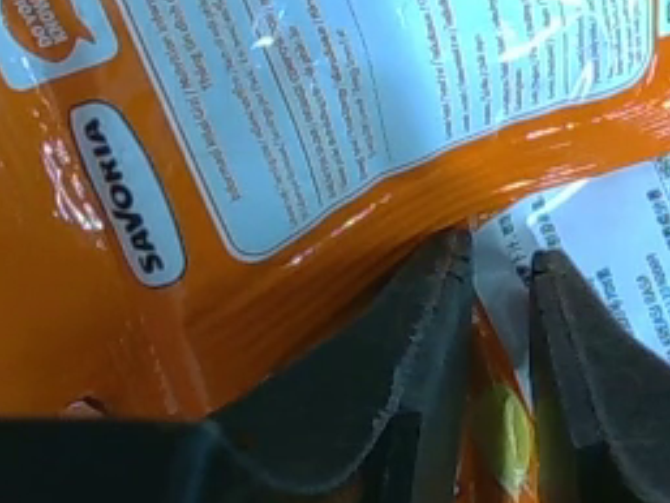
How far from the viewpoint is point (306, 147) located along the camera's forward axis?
0.399 feet

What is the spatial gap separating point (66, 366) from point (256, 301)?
22 mm

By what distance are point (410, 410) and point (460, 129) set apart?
0.047 m

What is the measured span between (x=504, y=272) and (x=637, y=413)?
57 millimetres

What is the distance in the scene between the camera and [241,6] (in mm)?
115

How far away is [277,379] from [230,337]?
30 millimetres

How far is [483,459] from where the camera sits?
0.463 feet

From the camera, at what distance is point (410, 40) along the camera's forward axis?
0.120 m

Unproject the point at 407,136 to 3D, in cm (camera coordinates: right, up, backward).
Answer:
(0.9, 1.4, -12.6)

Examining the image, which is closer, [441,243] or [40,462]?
[40,462]

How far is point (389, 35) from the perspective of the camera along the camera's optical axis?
11.9cm

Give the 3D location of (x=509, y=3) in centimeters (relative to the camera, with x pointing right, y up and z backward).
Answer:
(2.1, 3.0, -12.2)

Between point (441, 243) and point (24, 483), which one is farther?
point (441, 243)

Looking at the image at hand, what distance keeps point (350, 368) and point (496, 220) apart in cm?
5.0

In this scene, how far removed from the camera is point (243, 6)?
11.5cm

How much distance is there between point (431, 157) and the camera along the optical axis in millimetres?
129

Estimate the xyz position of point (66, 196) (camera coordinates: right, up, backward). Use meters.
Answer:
(-0.029, 0.006, -0.117)

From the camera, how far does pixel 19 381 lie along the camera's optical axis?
122mm

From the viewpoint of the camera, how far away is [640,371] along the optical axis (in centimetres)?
9.5

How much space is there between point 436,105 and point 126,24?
0.123 ft
